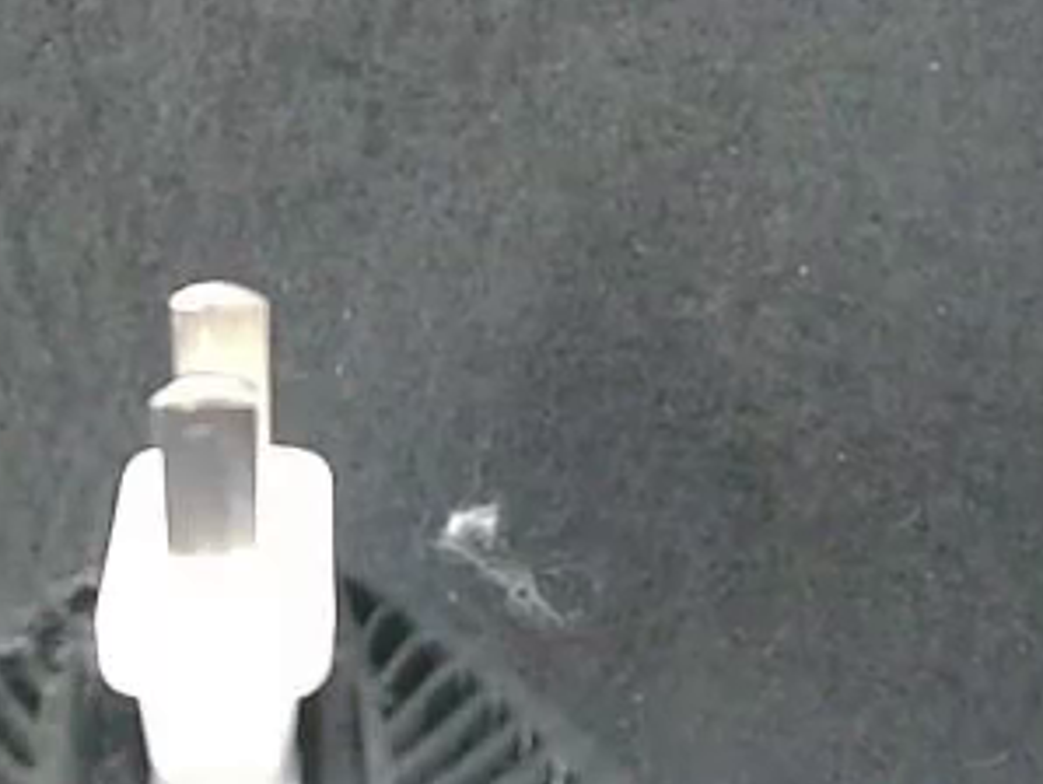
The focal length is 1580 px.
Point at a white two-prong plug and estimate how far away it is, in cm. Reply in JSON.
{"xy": [215, 614], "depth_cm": 11.2}
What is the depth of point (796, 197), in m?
0.181
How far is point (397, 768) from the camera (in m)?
0.104
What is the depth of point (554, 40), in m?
0.181
